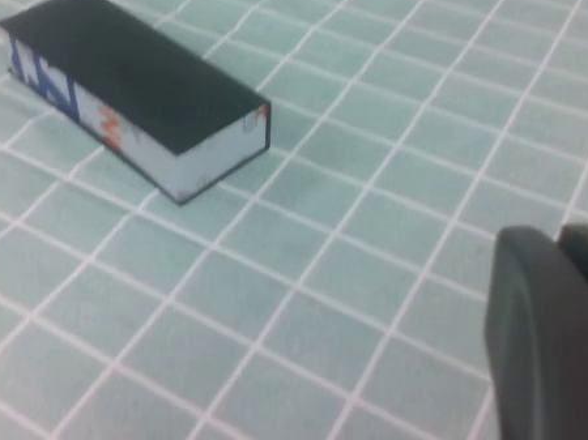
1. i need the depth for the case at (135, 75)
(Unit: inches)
about 17.7 in
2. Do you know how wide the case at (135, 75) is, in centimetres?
about 7.4 cm
